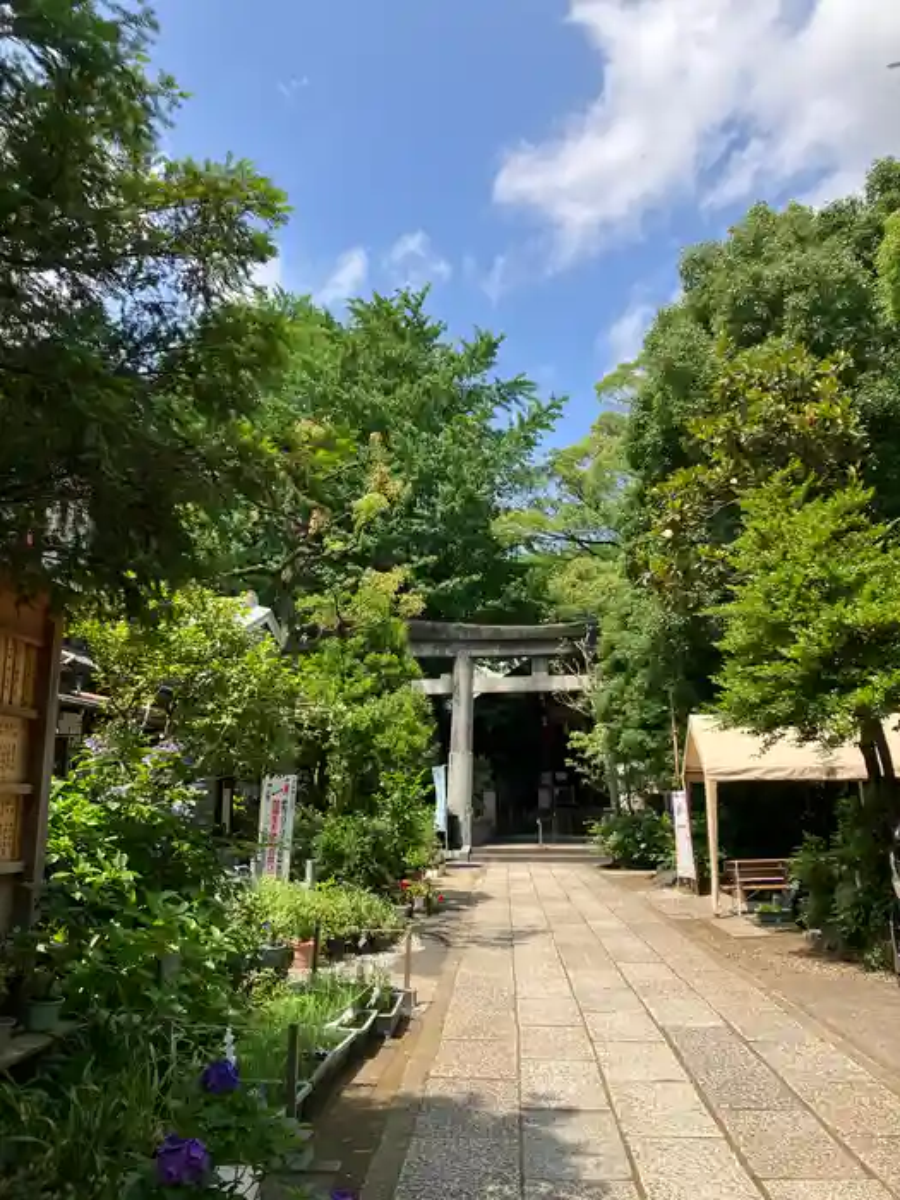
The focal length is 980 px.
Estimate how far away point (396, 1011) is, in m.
6.64
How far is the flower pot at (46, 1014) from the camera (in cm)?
336.5
